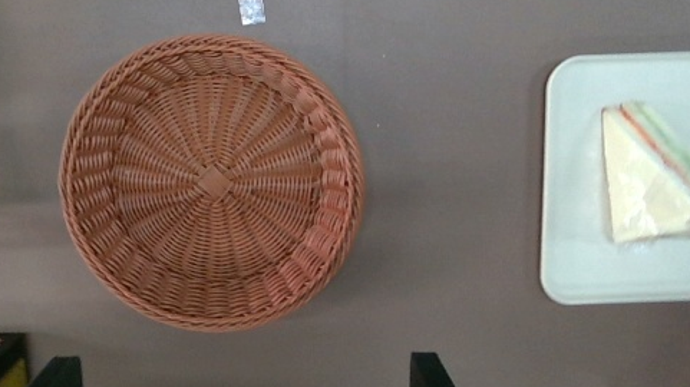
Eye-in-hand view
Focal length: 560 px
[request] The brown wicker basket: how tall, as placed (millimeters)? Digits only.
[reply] 59
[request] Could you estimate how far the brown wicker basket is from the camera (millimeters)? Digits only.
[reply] 579
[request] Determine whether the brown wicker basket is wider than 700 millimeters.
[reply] No
